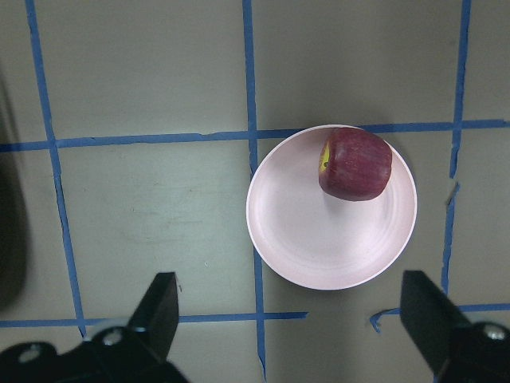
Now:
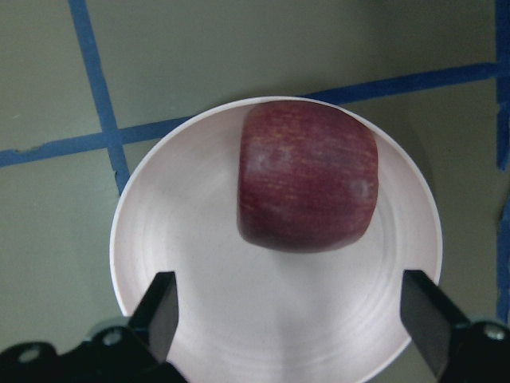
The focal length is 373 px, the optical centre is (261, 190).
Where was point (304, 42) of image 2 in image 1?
[358, 99]
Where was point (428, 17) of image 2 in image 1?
[421, 96]
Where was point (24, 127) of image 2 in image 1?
[207, 123]
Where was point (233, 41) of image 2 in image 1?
[324, 94]
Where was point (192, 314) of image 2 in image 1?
[277, 236]
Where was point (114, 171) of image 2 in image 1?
[250, 152]
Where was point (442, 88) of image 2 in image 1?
[424, 131]
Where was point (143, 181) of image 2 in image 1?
[271, 158]
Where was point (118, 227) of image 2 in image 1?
[254, 180]
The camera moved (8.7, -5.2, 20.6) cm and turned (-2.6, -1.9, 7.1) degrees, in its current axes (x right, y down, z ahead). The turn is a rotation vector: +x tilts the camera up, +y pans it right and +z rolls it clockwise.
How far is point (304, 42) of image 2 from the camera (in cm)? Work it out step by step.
Match in image 1: (358, 99)
Lens distortion: small
With the camera's turn undone = (358, 99) rotated by (2.6, 1.9, -7.1) degrees = (359, 68)
Shift in x = 359 − 304 = 55 px
Pixels from centre = 359 − 261 = 98 px
Depth = (focal length × move right − pixels from centre × move ahead) / shift = (373 × 8.7 − 98 × 20.6) / 55 = (3245.1 − 2018.8) / 55 = 1226.3 / 55 = 22.3 cm
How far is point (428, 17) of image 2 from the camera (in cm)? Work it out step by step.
Match in image 1: (421, 96)
Lens distortion: small
With the camera's turn undone = (421, 96) rotated by (2.6, 1.9, -7.1) degrees = (424, 56)
Shift in y = 56 − 17 = 39 px
Pixels from centre = 56 − 190 = -134 px
Depth = (focal length × move down − pixels from centre × move ahead) / shift = (373 × (-5.2) − (-134) × 20.6) / 39 = (-1939.6 − (-2760.4)) / 39 = 820.8 / 39 = 21.0 cm
